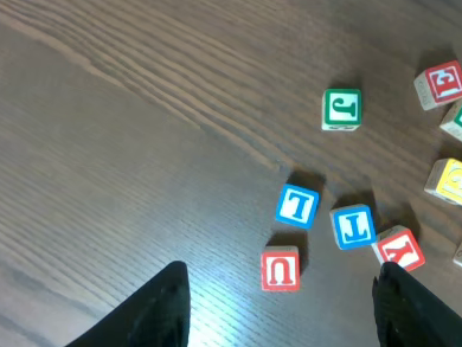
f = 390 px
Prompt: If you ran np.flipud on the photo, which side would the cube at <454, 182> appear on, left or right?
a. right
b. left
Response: a. right

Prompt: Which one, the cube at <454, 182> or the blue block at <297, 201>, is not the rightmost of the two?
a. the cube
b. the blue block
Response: b. the blue block

